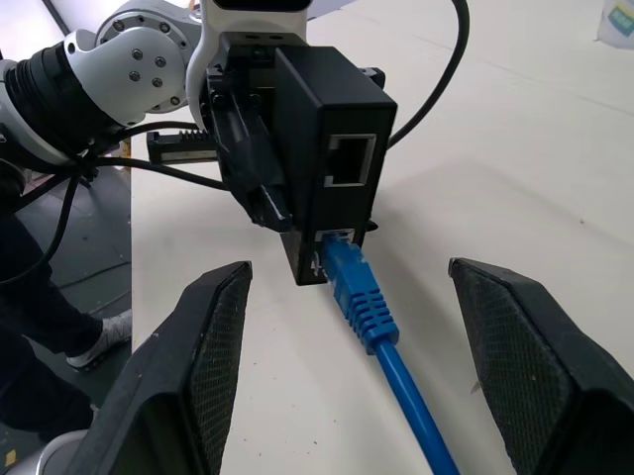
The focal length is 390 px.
Q1. At what distance from the camera does the surface at (x=280, y=133) appear?
A1. 4.9 inches or so.

Q2. Which of the surface at (x=315, y=118) and the surface at (x=252, y=73) is at the greater distance from the camera?
A2. The surface at (x=252, y=73) is deeper.

Q3. What's nearer the camera in this picture, the surface at (x=541, y=447) or the surface at (x=104, y=131)?
A3. I'd say the surface at (x=541, y=447).

Q4. I want to know how far the surface at (x=140, y=94) is from the camera.
A4. It's about 8.6 inches away.

Q5. I'd like the distance from the camera to the surface at (x=349, y=231).
A5. Depth: 4.9 inches.

Q6. Estimate how far the surface at (x=280, y=133) lies from the surface at (x=104, y=131) in the physical scene.
A6. roughly 6.4 inches

